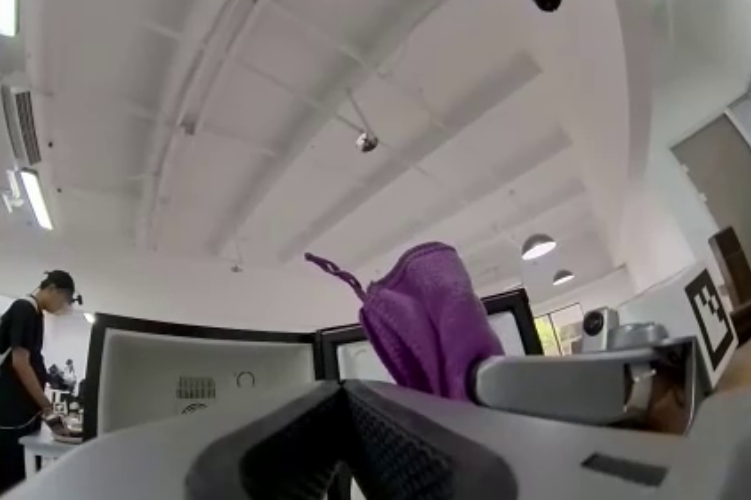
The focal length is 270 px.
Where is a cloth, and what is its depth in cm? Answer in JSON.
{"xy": [433, 312], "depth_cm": 13.3}
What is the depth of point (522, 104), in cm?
273.9
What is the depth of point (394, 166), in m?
3.538
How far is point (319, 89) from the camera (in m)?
2.544
